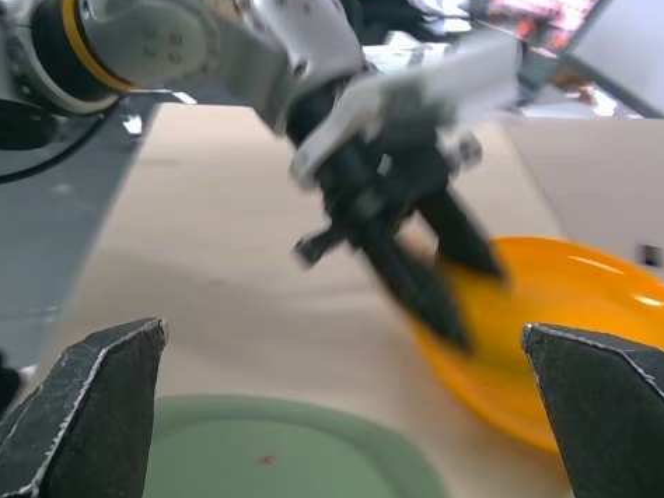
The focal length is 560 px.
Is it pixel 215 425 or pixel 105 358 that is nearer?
pixel 105 358

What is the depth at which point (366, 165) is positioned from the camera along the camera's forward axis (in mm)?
263

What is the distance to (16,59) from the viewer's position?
303mm

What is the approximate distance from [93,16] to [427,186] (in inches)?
7.49

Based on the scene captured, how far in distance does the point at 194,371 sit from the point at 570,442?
267 millimetres

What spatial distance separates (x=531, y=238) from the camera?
0.425 metres

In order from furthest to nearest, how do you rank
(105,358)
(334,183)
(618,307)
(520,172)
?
(520,172) → (618,307) → (334,183) → (105,358)

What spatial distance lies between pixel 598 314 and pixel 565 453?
12.62 inches

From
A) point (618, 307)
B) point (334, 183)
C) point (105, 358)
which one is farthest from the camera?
point (618, 307)

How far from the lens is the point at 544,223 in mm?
488

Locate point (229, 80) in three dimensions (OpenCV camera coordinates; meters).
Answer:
(-0.054, -0.089, 0.294)

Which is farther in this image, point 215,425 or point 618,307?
point 618,307

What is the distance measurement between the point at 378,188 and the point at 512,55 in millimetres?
79

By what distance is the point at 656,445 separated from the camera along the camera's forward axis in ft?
0.227

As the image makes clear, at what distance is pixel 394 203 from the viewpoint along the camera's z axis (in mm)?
266

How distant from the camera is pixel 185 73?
0.294 metres

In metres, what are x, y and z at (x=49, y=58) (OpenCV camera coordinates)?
(-0.155, -0.105, 0.300)

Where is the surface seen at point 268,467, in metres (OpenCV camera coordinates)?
(-0.032, 0.111, 0.274)

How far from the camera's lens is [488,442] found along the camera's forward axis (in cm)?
29.8

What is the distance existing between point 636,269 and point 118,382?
393 millimetres

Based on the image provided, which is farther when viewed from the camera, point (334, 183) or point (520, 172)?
point (520, 172)

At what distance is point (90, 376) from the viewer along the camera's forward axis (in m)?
0.068

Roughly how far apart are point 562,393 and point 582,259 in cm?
34.8
